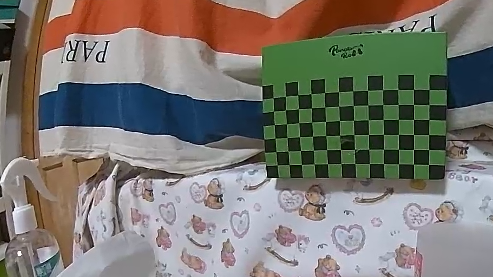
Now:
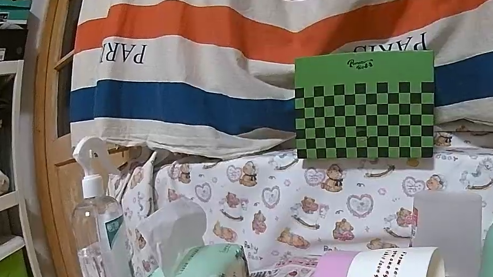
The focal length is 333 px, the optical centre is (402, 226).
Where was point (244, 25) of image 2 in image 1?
[213, 11]
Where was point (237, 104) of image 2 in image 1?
[202, 107]
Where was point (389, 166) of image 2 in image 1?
[386, 189]
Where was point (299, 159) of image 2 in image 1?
[270, 178]
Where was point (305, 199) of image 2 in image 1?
[280, 228]
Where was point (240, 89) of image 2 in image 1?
[204, 89]
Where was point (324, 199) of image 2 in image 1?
[303, 229]
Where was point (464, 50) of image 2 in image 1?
[485, 36]
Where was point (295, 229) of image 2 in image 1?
[269, 264]
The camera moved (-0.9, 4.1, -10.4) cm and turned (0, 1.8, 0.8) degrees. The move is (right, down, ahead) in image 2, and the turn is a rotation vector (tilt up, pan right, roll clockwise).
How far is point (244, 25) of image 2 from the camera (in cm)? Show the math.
Same point in image 1: (213, 11)
Lens distortion: too large to triangulate
Depth by eye ≈ 39.2 cm
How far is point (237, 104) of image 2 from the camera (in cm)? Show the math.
Same point in image 1: (202, 107)
Lens distortion: too large to triangulate
Depth by eye ≈ 42.9 cm
